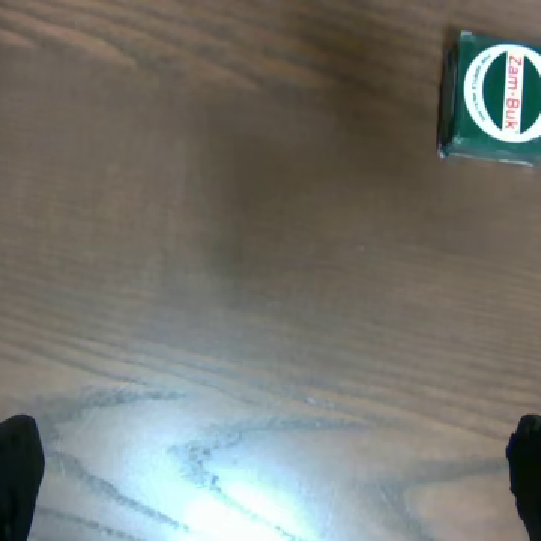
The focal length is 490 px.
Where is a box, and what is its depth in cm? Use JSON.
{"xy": [502, 90], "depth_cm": 26.2}
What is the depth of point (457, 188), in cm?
28.7
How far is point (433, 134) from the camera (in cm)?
28.9
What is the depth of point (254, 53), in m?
0.29
